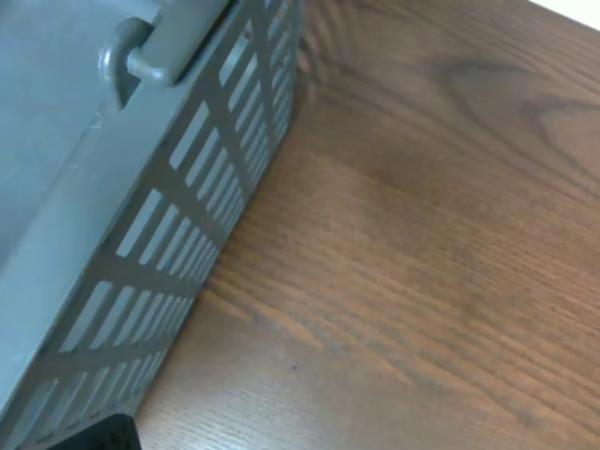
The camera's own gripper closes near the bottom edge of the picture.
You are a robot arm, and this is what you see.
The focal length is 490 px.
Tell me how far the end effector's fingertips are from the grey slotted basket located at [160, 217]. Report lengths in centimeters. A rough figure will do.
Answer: 13 cm
